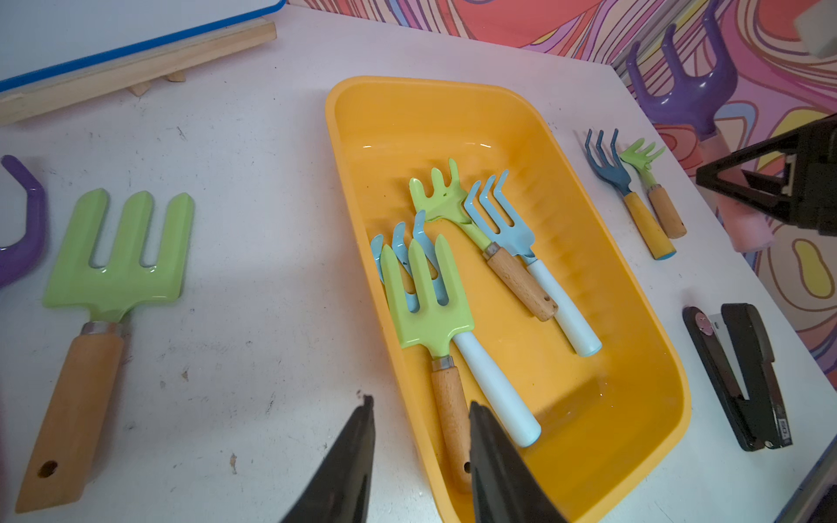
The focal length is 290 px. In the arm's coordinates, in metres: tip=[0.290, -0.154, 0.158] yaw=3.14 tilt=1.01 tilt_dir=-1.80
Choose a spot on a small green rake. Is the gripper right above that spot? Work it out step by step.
Small green rake: pixel (437, 195)
Spot straight below the gripper: (354, 426)
Gap right in the image ~ 0.065 m
Gap up in the image ~ 0.202 m
Image right, in the arm's axes = (cos(yaw), sin(yaw)) = (cos(3.14), sin(3.14)) = (-1.000, 0.002)
Image up, in the arm's axes = (-sin(yaw), cos(yaw)) = (-0.002, -1.000)
Move = gap right * image right + gap up * image up = 0.065 * (-1.000, 0.002) + 0.202 * (-0.002, -1.000) = (-0.065, -0.202) m
Target = tip + move = (0.290, -0.154) + (-0.065, -0.202) = (0.225, -0.356) m
Distance to move = sqrt((-0.065)**2 + (-0.202)**2) = 0.212 m
Lined up (within 0.02 m)? 0.212 >= 0.02, so no
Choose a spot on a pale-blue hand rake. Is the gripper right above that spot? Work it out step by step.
Pale-blue hand rake: pixel (494, 394)
Spot straight below the gripper: (354, 426)
Gap right in the image ~ 0.110 m
Gap up in the image ~ 0.021 m
Image right, in the arm's axes = (cos(yaw), sin(yaw)) = (cos(3.14), sin(3.14)) = (-1.000, 0.002)
Image up, in the arm's axes = (-sin(yaw), cos(yaw)) = (-0.002, -1.000)
Move = gap right * image right + gap up * image up = 0.110 * (-1.000, 0.002) + 0.021 * (-0.002, -1.000) = (-0.110, -0.021) m
Target = tip + move = (0.290, -0.154) + (-0.110, -0.021) = (0.180, -0.175) m
Distance to move = sqrt((-0.110)**2 + (-0.021)**2) = 0.112 m
Lined up (within 0.02 m)? 0.112 >= 0.02, so no
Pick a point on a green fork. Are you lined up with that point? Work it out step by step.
Green fork: pixel (426, 317)
Spot straight below the gripper: (354, 426)
Gap right in the image ~ 0.051 m
Gap up in the image ~ 0.075 m
Image right, in the arm's axes = (cos(yaw), sin(yaw)) = (cos(3.14), sin(3.14)) = (-1.000, 0.002)
Image up, in the arm's axes = (-sin(yaw), cos(yaw)) = (-0.002, -1.000)
Move = gap right * image right + gap up * image up = 0.051 * (-1.000, 0.002) + 0.075 * (-0.002, -1.000) = (-0.051, -0.075) m
Target = tip + move = (0.290, -0.154) + (-0.051, -0.075) = (0.239, -0.229) m
Distance to move = sqrt((-0.051)**2 + (-0.075)**2) = 0.091 m
Lined up (within 0.02 m)? 0.091 >= 0.02, so no
